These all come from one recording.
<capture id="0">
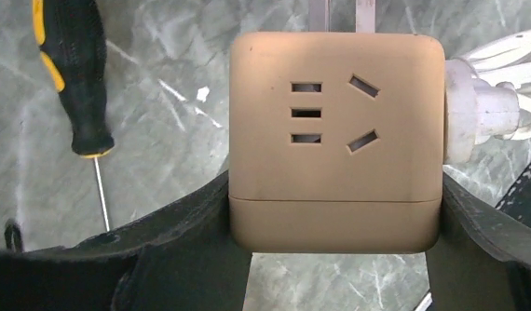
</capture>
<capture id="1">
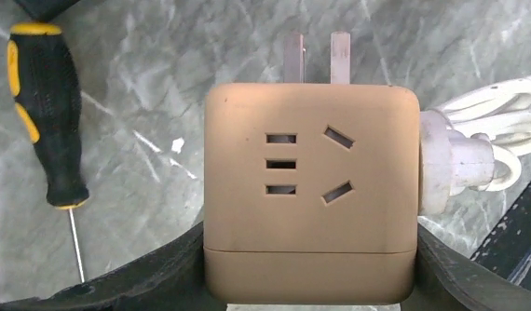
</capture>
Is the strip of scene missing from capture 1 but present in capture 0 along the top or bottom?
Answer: Bottom
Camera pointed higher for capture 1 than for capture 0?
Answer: Yes
